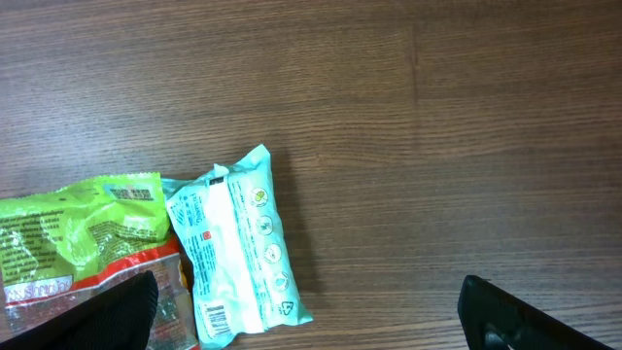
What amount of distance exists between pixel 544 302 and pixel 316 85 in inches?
9.14

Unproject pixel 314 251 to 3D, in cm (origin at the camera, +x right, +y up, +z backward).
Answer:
(0.5, -5.7, -23.4)

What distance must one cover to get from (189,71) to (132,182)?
0.09 metres

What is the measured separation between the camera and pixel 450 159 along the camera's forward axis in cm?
23.2

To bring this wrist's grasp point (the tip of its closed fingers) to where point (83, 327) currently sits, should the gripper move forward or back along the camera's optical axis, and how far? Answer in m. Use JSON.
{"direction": "back", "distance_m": 0.030}

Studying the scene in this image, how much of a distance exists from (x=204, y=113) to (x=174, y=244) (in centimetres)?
9.9

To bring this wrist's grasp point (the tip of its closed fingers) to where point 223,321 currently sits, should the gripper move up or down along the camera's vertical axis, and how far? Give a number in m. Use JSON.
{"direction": "down", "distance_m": 0.061}

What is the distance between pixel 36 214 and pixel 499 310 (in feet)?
0.93

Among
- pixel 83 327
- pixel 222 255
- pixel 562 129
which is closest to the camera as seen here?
pixel 83 327

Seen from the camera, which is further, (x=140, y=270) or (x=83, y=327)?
(x=140, y=270)

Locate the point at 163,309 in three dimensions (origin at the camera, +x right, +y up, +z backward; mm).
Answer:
(-98, -92, -212)

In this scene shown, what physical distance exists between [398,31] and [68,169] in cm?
27.2

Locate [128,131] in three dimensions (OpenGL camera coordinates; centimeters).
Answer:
(-13.7, 3.2, -23.9)

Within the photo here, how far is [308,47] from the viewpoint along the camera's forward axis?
0.24 meters

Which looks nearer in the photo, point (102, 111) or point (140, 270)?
point (140, 270)

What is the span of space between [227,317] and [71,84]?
0.695ft

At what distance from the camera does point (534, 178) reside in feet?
0.75

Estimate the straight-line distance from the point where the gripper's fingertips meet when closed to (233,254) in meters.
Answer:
0.12

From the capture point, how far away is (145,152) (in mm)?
238

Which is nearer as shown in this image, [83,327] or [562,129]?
[83,327]

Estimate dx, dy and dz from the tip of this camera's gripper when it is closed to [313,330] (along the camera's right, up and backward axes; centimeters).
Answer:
(0.4, -8.1, -13.9)

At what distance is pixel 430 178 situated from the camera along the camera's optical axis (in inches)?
9.14

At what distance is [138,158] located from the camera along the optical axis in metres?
0.24

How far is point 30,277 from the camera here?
220 millimetres

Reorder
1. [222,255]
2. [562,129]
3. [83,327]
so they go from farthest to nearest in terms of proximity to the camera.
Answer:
[562,129] → [222,255] → [83,327]

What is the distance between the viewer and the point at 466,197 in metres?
0.23

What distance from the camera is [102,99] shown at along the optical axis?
0.24 meters
